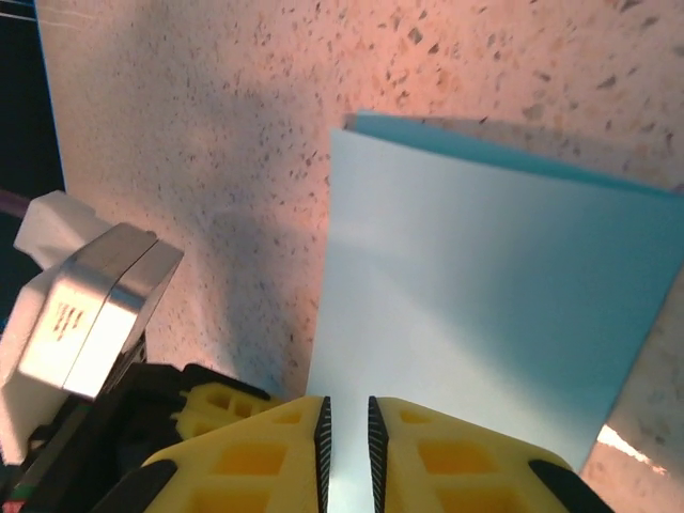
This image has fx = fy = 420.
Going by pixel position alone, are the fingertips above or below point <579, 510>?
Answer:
above
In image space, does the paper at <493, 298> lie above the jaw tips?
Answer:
yes
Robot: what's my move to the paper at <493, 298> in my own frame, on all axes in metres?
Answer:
right by 0.036, up by 0.017, forward by 0.023
